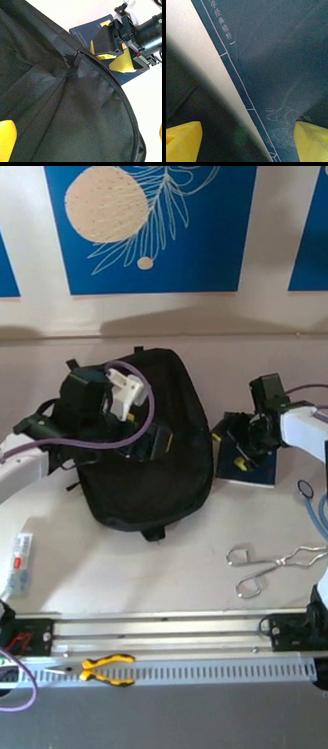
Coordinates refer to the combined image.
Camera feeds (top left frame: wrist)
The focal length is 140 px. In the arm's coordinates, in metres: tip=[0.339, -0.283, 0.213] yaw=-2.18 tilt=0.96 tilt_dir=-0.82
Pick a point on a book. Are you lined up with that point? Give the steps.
Book: pixel (86, 33)
Spot straight below the gripper: (60, 137)
Gap right in the picture ≈ 0.053 m
Gap up in the picture ≈ 0.247 m
Picture right, in the arm's axes = (cos(yaw), sin(yaw)) = (cos(-2.18), sin(-2.18)) = (-0.572, -0.820)
Picture up, in the arm's axes = (-sin(yaw), cos(yaw)) = (0.820, -0.572)
Move = gap right × picture right + gap up × picture up = 0.053 × (-0.572, -0.820) + 0.247 × (0.820, -0.572) = (0.172, -0.185) m
Target = tip + move = (0.339, -0.283) + (0.172, -0.185) = (0.511, -0.468) m
Distance to move = √(0.172² + (-0.185)²) = 0.253 m
Lined up (within 0.02 m)? 0.253 ≥ 0.02, so no
